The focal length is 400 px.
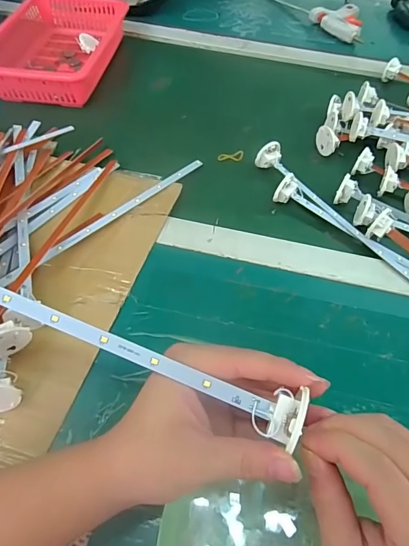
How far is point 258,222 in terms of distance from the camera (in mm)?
465

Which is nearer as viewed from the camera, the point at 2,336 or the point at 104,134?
the point at 2,336

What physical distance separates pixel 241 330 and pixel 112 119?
1.247 ft

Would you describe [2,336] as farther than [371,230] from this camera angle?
No

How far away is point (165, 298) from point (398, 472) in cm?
25.7

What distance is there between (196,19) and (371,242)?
58.4 cm

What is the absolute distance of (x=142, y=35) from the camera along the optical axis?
705 mm

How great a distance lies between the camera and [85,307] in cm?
39.5

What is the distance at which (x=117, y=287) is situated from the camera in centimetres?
40.8

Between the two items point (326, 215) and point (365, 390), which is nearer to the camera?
point (365, 390)

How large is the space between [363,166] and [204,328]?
291 mm

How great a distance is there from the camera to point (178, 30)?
2.352 feet

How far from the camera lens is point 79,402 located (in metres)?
0.36

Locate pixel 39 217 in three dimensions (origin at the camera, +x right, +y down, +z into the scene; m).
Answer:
(-0.178, -0.061, 0.449)

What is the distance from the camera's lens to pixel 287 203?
471 millimetres

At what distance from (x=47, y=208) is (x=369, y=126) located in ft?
1.37

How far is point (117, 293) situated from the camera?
40.5cm

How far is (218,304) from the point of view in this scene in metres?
0.40

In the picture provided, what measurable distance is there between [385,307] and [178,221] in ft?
0.78

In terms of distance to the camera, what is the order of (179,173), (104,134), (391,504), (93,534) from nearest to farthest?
(391,504)
(93,534)
(179,173)
(104,134)

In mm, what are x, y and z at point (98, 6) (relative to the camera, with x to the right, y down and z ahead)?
(-190, -476, 698)

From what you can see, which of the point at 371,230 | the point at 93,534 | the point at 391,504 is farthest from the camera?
the point at 371,230

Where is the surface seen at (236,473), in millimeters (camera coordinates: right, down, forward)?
(17, 102, 215)
